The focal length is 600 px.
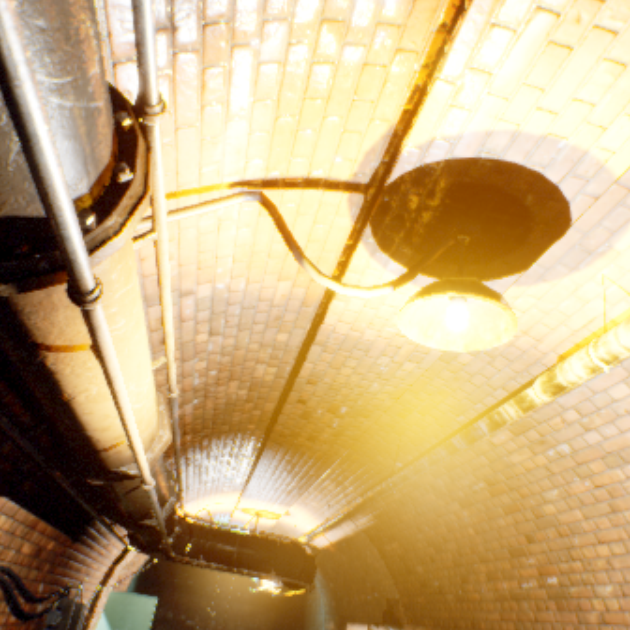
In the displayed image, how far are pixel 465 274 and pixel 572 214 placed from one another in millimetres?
618

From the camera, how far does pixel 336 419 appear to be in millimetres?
5216

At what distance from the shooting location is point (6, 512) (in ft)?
12.6

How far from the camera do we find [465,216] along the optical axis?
8.71 feet

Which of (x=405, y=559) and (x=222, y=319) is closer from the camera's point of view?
(x=222, y=319)

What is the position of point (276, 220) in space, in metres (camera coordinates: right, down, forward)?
(-0.16, -0.38, 2.54)

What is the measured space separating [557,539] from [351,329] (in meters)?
2.44

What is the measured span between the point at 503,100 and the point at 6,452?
307cm

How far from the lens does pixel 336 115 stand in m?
2.37

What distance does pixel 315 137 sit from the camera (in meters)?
2.45

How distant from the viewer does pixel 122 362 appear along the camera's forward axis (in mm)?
1930

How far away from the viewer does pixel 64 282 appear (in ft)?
4.06

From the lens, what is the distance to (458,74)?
81.4 inches

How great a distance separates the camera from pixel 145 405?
2.47 m

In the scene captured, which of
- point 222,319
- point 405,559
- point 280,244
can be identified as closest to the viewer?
point 280,244

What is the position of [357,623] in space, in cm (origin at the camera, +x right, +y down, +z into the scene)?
(75, 554, 1016)

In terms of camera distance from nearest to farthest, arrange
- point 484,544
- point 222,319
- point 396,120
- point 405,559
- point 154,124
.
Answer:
point 154,124
point 396,120
point 222,319
point 484,544
point 405,559

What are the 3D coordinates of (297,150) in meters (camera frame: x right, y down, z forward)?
(-0.07, -0.64, 2.50)

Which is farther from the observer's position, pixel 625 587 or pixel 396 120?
pixel 625 587

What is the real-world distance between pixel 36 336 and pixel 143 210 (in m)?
0.48

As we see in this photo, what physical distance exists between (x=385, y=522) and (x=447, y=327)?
543 cm

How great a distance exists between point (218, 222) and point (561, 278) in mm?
1706

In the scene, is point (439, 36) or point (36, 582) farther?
point (36, 582)
